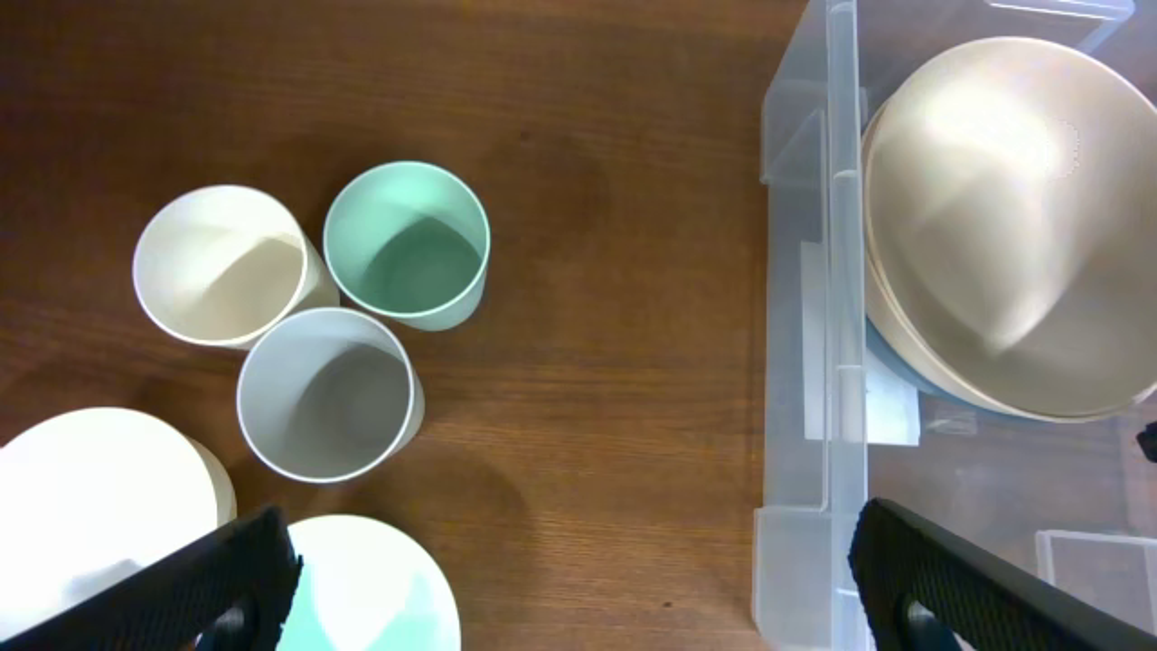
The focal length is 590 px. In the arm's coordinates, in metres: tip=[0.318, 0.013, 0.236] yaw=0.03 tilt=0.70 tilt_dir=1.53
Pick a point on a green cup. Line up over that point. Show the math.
Green cup: at (407, 226)
Going straight down, the gripper lands at: (553, 489)
Offset right in the picture ~ -0.087 m
Offset up in the picture ~ 0.145 m
Picture right, in the arm's axes = (cos(yaw), sin(yaw)) = (cos(0.03), sin(0.03)) = (1.000, 0.030)
Picture up, in the arm's axes = (-sin(yaw), cos(yaw)) = (-0.030, 1.000)
Move = offset right * picture right + offset up * picture up = -0.087 * (1.000, 0.030) + 0.145 * (-0.030, 1.000) = (-0.091, 0.142) m
Goal = tip + move = (0.318, 0.013) + (-0.091, 0.142) = (0.227, 0.155) m
Distance to move = sqrt((-0.091)**2 + 0.142**2) = 0.169 m
Already lined up (within 0.02 m)? 0.169 >= 0.02, so no
